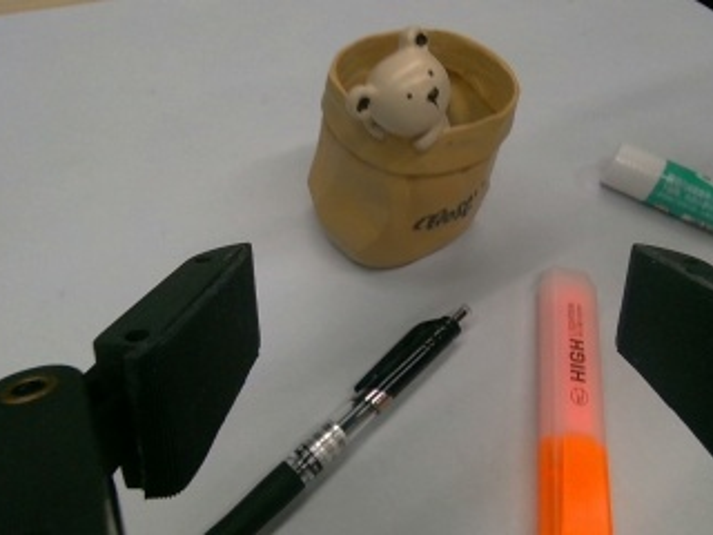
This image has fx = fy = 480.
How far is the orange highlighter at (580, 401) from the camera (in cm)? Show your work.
True span ≈ 2.4 cm
Opposite edges: (540, 401), (602, 401)
Span in the image = 602 − 540 = 62 px
Distance = focal length × true span / span in the image = 480 × 2.4 / 62 = 18.6 cm
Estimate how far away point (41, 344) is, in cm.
18.3
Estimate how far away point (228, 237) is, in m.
0.225
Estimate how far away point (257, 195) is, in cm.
24.3
